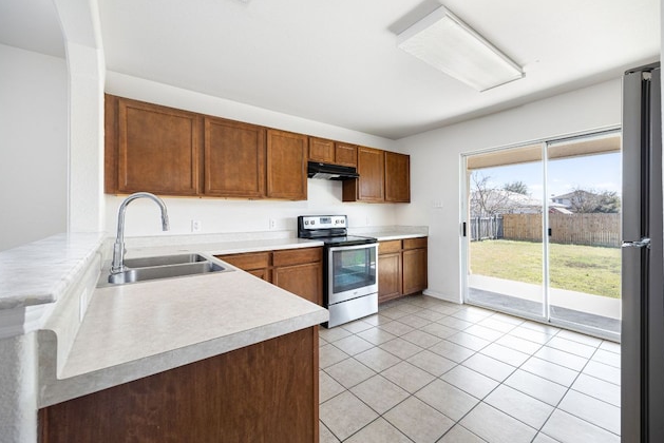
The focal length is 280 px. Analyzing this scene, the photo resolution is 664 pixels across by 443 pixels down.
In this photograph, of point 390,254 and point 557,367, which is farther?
point 390,254

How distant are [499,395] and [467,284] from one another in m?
2.10

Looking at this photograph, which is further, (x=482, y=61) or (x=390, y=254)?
(x=390, y=254)

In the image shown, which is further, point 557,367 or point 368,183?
point 368,183

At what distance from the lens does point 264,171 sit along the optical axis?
2994mm

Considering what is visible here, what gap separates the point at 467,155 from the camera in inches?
152

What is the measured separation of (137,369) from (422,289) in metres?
4.12

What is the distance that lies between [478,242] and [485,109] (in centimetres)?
171

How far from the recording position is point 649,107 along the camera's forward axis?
1072 mm

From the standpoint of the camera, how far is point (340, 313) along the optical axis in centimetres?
313

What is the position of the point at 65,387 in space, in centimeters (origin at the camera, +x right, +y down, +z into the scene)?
(-51, 32, 53)

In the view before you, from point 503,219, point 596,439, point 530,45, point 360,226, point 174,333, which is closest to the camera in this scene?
point 174,333

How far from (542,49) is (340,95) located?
1.72 metres

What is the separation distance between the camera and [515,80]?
2.61m

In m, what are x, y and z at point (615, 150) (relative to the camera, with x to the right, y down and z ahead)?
(2.76, -0.69, 2.72)

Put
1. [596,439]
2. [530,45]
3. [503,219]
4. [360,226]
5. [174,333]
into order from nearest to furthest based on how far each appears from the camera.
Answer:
[174,333]
[596,439]
[530,45]
[503,219]
[360,226]

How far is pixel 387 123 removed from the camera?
12.9 feet

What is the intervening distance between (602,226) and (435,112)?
210 cm

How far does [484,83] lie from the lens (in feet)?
8.45

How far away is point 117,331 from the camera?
2.50 ft

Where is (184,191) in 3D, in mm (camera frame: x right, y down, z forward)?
(-1338, -272, 2526)

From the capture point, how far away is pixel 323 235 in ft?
11.9

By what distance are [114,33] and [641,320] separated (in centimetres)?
330
